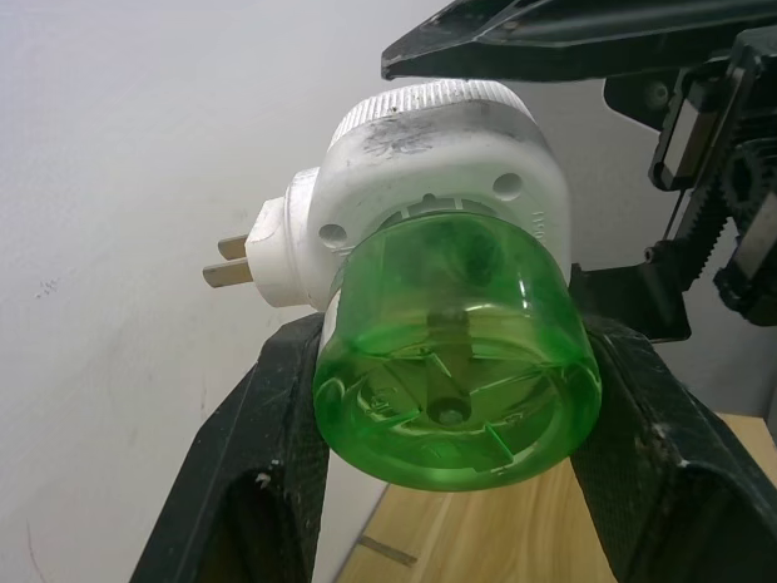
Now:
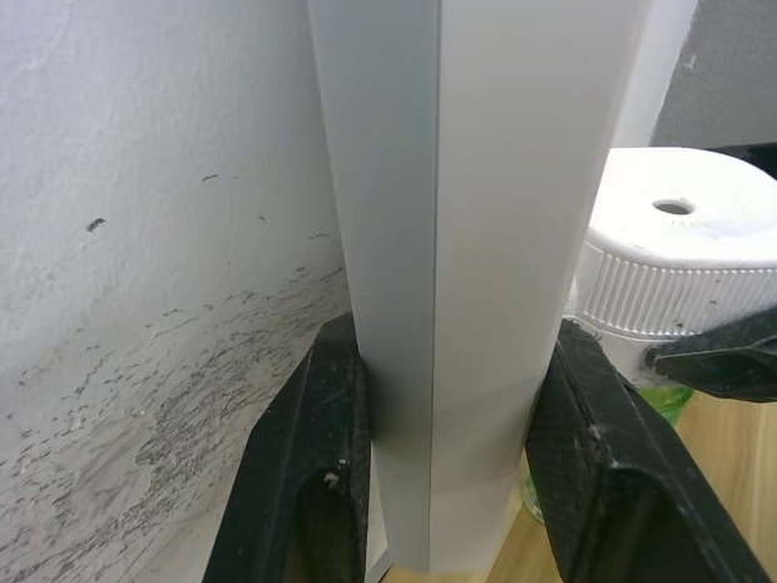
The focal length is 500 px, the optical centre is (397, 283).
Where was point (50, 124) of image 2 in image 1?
out of view
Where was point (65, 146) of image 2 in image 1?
out of view
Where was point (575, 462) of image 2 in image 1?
on the gripper
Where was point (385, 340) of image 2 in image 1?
moved
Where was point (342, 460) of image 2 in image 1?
on the gripper
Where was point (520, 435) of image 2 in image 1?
on the gripper
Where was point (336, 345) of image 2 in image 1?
on the gripper
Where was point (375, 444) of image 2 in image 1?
on the gripper
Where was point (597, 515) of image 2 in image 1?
on the gripper
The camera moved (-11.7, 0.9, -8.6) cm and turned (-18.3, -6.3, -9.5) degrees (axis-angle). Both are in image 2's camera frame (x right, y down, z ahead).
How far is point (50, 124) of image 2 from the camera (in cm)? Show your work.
In image 1: out of view, so can't triangulate
Depth: about 6.5 cm
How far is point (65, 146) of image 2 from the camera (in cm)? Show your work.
In image 1: out of view, so can't triangulate
Depth: about 6.7 cm
